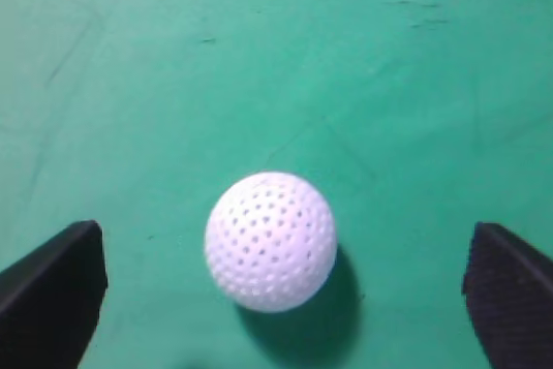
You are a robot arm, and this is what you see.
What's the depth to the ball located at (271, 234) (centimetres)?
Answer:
Around 13.9 centimetres.
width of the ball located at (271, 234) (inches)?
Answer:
I'd estimate 1.5 inches.
